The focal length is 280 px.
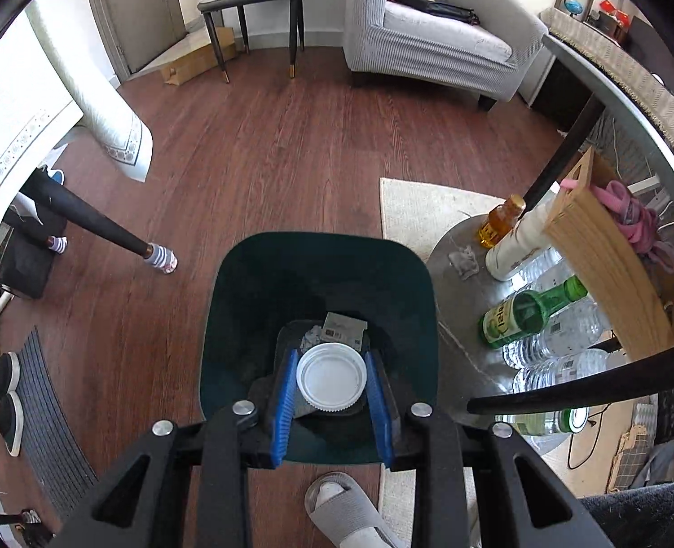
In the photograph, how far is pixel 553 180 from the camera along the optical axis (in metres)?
0.325

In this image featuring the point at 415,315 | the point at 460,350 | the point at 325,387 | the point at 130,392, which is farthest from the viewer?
the point at 130,392

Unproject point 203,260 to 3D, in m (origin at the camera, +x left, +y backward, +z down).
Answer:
(0.304, -0.580, -0.034)

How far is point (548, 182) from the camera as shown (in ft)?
1.090

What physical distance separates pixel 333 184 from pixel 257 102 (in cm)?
52.8

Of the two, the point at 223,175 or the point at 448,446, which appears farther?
the point at 223,175

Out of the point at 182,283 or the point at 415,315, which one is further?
the point at 182,283

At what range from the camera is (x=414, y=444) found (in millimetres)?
66

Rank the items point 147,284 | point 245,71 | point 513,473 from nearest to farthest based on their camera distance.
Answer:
point 513,473 → point 147,284 → point 245,71

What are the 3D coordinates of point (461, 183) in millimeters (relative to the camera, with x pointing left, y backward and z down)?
(-362, -714, -264)

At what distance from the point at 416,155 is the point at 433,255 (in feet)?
1.449

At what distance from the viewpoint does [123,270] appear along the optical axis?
55.8cm

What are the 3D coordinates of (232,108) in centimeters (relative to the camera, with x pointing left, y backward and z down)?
(38.2, -83.8, -62.1)

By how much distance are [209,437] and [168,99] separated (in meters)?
1.421

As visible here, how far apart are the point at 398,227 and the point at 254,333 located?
0.406m

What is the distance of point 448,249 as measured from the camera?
460 mm

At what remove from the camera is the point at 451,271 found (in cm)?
44.3

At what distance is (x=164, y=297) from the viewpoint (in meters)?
0.538

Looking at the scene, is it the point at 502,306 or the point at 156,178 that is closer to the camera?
the point at 502,306

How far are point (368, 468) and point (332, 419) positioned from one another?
0.413ft

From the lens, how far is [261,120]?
31.40 inches

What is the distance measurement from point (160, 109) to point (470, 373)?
1.420 m

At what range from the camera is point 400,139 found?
77.4cm
